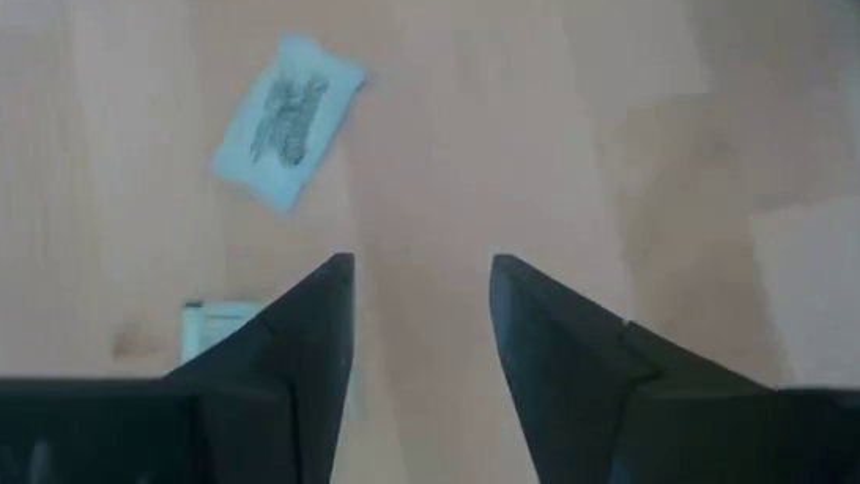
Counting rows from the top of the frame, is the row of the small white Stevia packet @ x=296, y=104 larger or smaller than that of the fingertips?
smaller
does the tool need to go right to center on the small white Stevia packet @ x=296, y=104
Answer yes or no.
no
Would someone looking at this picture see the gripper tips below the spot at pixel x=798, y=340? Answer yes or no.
no
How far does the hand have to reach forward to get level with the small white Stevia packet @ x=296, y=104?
0.091 meters
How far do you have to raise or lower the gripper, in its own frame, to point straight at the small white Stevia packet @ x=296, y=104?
0.022 meters up
